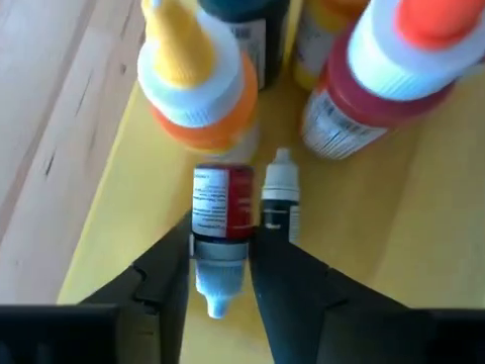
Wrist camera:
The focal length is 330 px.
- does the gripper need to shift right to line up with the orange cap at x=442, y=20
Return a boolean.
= True
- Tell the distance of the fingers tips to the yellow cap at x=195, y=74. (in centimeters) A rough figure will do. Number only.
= 6
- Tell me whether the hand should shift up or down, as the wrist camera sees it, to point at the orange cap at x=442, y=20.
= up
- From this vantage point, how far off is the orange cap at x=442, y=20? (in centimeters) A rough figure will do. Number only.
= 7
